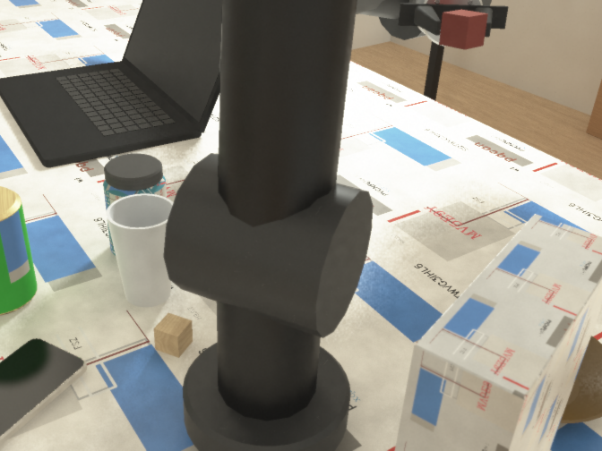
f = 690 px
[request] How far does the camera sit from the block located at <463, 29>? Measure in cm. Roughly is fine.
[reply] 65 centimeters
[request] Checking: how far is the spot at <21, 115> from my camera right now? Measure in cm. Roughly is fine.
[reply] 104 centimeters
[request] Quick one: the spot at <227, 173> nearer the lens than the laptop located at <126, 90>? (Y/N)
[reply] Y
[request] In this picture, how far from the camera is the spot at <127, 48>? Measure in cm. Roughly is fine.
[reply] 126 centimeters
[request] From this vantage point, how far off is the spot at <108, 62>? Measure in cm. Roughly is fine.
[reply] 130 centimeters
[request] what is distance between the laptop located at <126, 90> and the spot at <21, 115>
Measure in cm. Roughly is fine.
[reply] 18 centimeters
